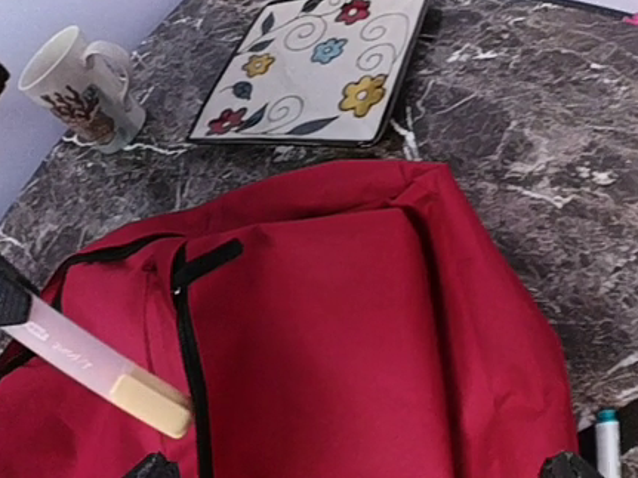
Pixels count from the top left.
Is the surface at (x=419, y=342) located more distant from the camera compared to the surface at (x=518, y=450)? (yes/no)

yes

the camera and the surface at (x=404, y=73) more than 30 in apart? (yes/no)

no

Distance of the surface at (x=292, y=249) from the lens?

12.6 in

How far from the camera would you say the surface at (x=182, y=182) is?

19.0 in

